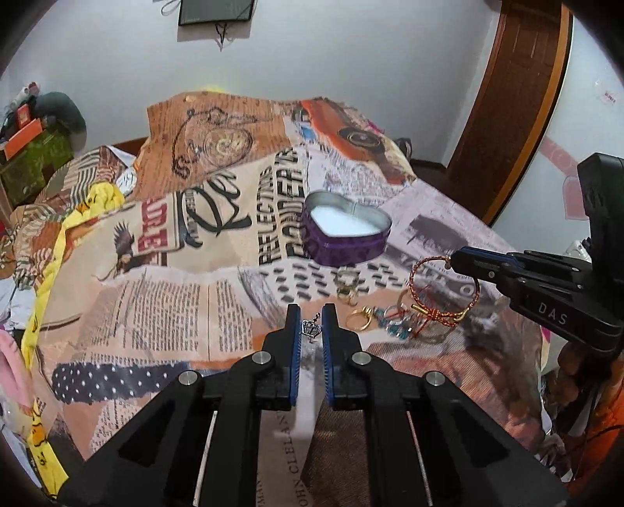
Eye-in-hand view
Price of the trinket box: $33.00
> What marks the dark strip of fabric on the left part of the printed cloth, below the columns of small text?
It is covered in small white dots.
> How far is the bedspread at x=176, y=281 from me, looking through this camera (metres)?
0.194 metres
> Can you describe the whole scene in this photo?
A black gripper with blue-lined jaws reaches over a bed covered in a cloth printed with text and pictures, holding a small silvery piece between its tips. A purple heart-shaped box and several pieces of jewelry lie on the cloth, and a second black gripper on the right holds a reddish-gold bangle. Behind the bed are a pale wall and a brown wooden door.
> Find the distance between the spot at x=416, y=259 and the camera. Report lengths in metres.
0.258 metres
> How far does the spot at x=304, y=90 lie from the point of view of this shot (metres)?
1.262 metres
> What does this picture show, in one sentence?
Two black grippers are handling jewelry above a bed with a printed cover, near an open heart-shaped box.
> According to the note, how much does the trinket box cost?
$33.00
